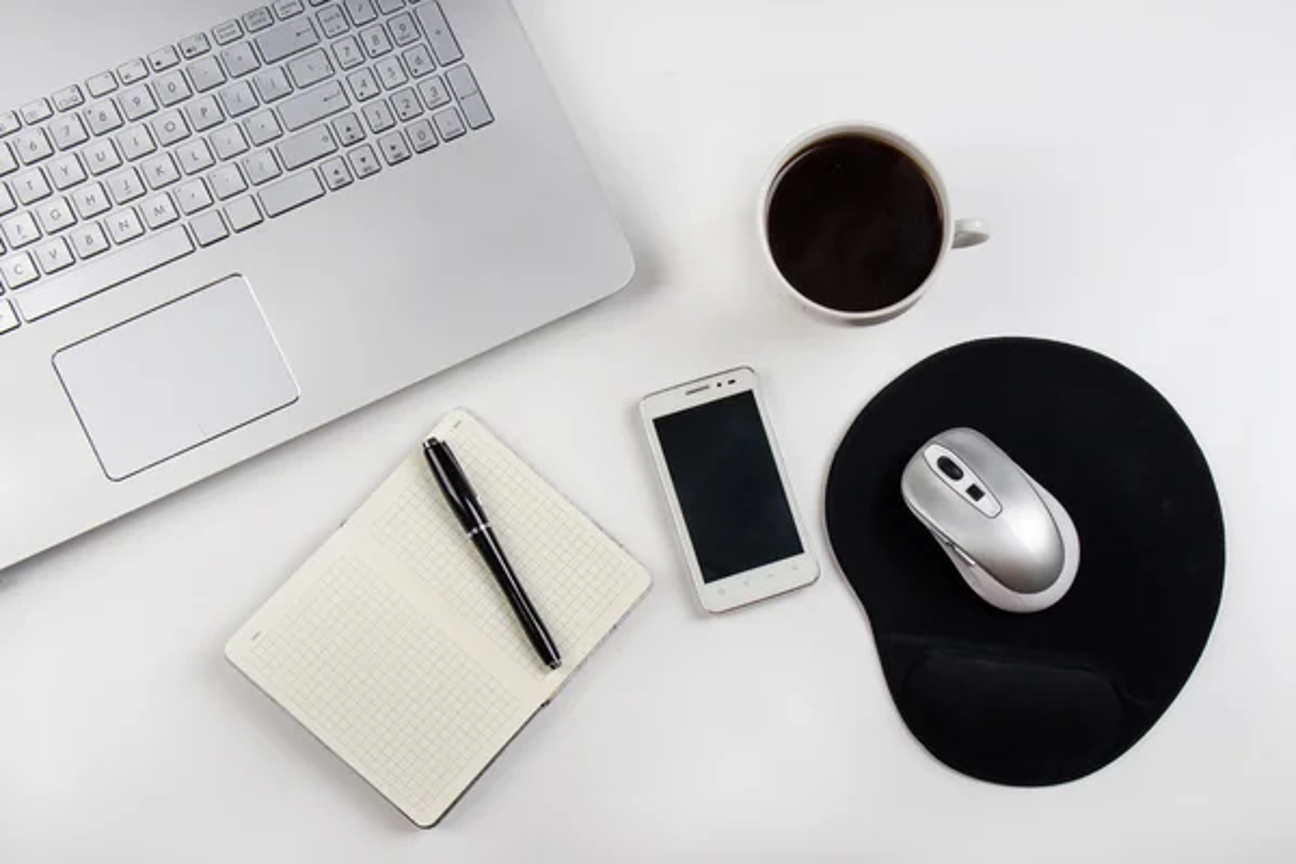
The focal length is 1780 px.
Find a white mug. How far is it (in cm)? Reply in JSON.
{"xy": [934, 178], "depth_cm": 91.8}
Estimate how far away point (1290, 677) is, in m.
0.977
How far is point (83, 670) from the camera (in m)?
0.971
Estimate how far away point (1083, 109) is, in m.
0.998
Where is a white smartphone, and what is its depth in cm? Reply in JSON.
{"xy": [729, 491], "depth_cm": 98.2}
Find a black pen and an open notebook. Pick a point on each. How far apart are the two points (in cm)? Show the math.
Black pen: at (487, 545), depth ≈ 96.4 cm
Open notebook: at (437, 623), depth ≈ 97.1 cm
Difference across the image ≈ 5.1 cm
Depth difference = 97.1 - 96.4 = 0.7 cm
Straight-line distance = √(difference across the image² + depth difference²) = √(5.1² + 0.7²) = 5.1 cm
